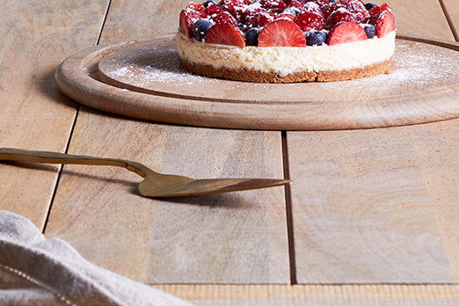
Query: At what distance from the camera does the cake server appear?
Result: Approximately 1.58 m
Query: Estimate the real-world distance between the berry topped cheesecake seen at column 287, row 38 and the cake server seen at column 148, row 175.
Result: Approximately 0.26 m
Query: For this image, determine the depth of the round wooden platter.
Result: Approximately 1.72 m
